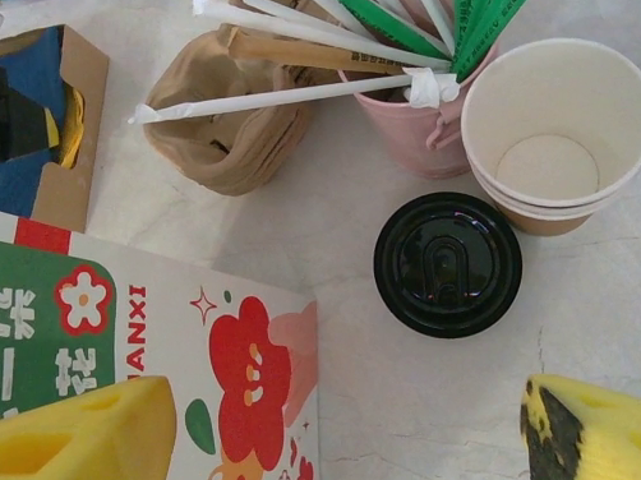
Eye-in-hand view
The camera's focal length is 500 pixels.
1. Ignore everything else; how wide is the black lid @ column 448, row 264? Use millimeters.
Roughly 90 mm
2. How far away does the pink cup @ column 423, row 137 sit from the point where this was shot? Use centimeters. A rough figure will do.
Roughly 31 cm
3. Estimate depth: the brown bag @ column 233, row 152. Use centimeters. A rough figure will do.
Roughly 34 cm
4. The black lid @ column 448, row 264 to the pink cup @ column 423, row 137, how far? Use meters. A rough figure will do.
Roughly 0.08 m
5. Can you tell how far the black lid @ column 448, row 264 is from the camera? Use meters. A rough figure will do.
Roughly 0.33 m
